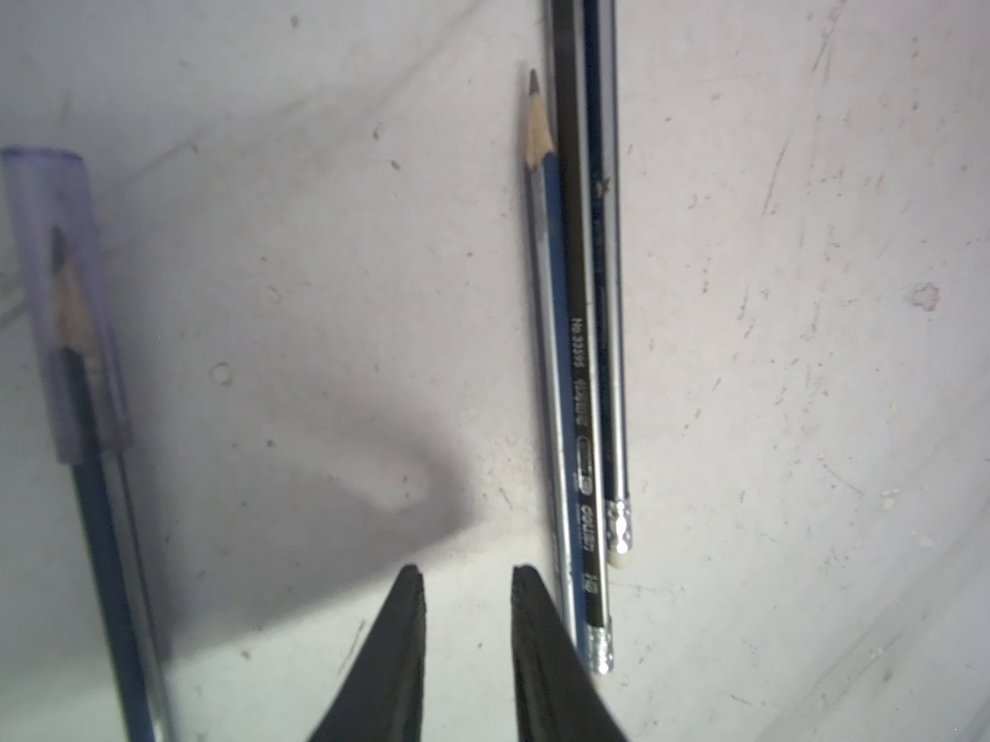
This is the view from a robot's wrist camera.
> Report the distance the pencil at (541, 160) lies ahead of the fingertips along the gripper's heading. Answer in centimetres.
3.8 cm
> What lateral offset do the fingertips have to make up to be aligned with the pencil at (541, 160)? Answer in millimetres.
14 mm right
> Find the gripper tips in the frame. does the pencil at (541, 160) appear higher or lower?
higher
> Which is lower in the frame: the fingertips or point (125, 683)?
point (125, 683)
